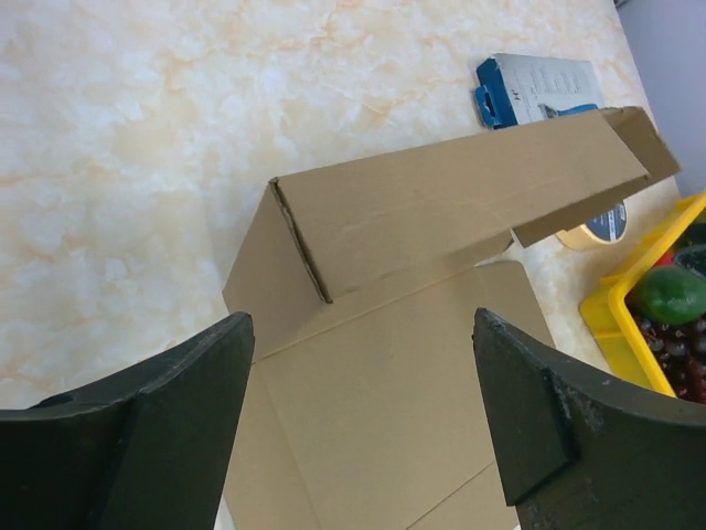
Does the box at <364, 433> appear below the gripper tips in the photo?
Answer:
Yes.
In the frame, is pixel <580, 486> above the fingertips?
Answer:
No.
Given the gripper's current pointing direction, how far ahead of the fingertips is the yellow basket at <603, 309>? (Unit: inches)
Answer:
7.8 inches.
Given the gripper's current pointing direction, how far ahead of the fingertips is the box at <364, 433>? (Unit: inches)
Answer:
1.8 inches.
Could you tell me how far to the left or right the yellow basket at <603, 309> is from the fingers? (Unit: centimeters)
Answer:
Right by 27.7 centimeters.
